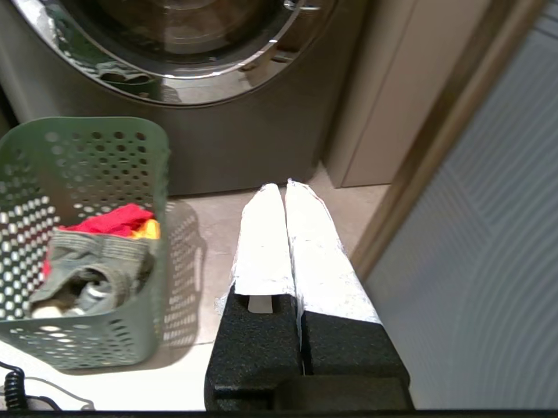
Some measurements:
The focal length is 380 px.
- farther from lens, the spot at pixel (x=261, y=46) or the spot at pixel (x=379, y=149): the spot at pixel (x=379, y=149)
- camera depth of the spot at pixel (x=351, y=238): 950 mm
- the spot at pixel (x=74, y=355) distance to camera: 563 mm
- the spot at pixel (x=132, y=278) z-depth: 620 mm
